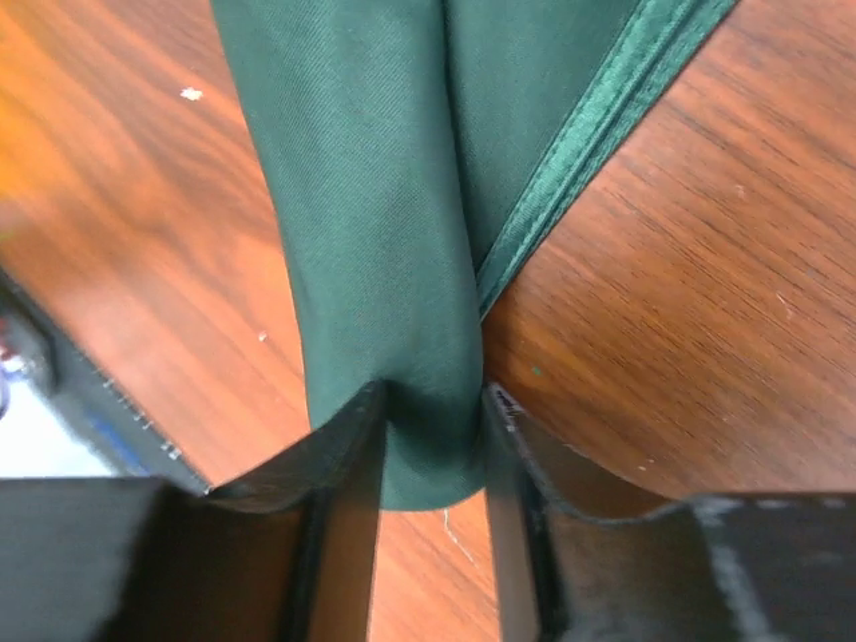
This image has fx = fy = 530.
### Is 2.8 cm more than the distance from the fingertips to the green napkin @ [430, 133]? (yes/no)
no

